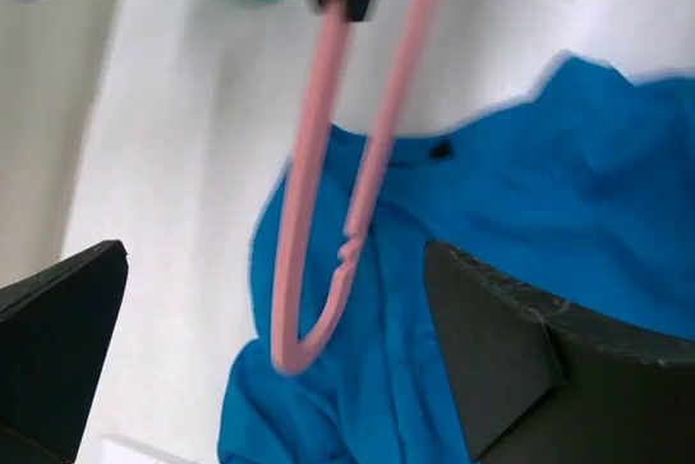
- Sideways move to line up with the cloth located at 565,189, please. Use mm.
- Right: 184 millimeters.
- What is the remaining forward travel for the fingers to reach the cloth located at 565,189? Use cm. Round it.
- 12 centimeters.
